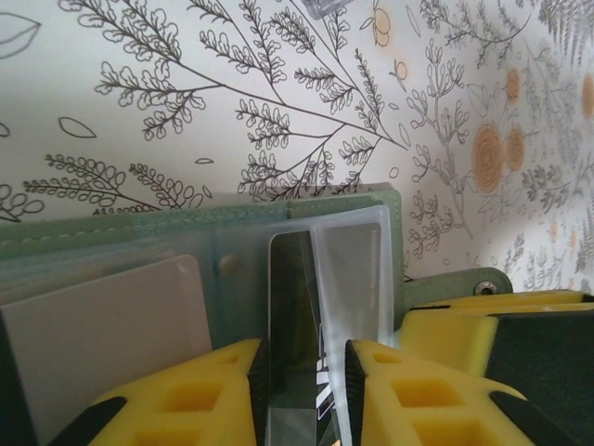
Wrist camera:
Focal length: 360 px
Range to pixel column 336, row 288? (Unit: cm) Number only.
12
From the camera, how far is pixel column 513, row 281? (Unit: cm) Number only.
24
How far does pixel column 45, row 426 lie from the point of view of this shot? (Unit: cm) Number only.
6
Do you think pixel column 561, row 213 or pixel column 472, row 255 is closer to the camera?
pixel column 472, row 255
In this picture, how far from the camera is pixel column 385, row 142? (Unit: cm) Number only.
14
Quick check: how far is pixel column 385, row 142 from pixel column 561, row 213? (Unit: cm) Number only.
25
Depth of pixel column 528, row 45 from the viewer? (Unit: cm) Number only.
23
